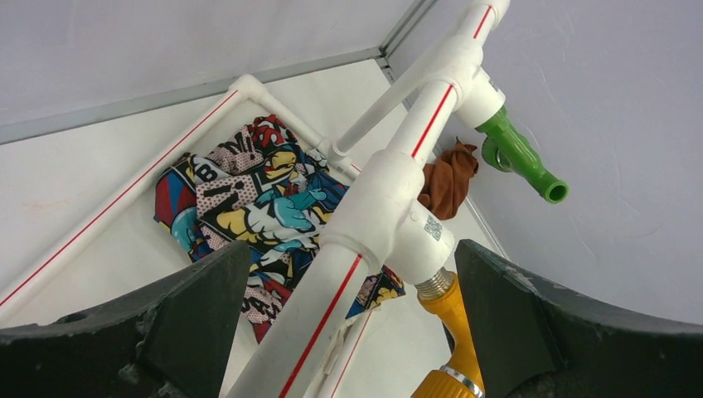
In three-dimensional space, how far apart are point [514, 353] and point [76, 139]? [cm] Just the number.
56.0
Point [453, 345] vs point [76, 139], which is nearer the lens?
point [453, 345]
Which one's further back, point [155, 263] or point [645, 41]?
point [645, 41]
